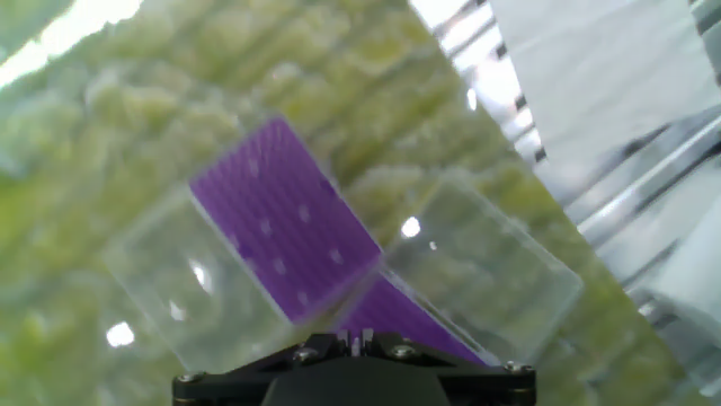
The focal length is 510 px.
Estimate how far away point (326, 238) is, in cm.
34.9
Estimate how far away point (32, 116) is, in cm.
39.3
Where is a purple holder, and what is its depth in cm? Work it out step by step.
Pixel: (282, 214)
Endpoints: (233, 150), (342, 292)
Size in pixels = sqrt((342 - 233)^2 + (292 - 150)^2) = 179 px
Real size ≈ 12.3 cm
Depth = focal length * real size / size in pixels = 510 * 12.3 / 179 = 35.0 cm
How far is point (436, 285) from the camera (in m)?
0.394
